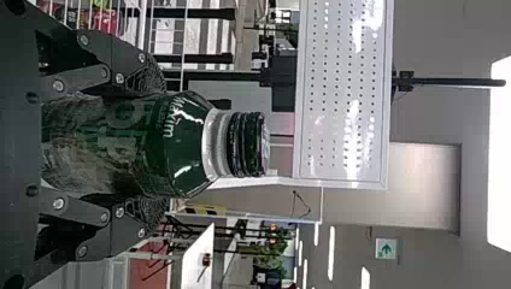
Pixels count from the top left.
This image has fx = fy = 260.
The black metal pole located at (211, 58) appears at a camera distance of 176.5cm.
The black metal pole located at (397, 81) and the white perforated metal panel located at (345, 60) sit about 102.4cm from each other.
